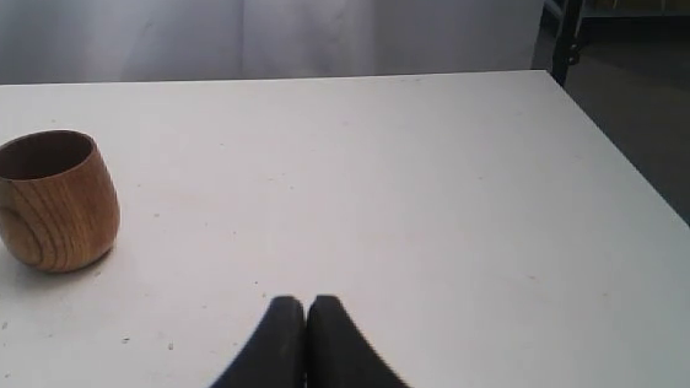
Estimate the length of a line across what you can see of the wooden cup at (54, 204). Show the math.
Physical size ≈ 9.9 cm
Edge pixels: (37, 133), (71, 271)
Size in the image = √((71 − 37)² + (271 − 133)²) = 142 px
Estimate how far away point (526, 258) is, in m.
0.44
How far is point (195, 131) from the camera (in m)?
0.59
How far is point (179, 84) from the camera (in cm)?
68.7
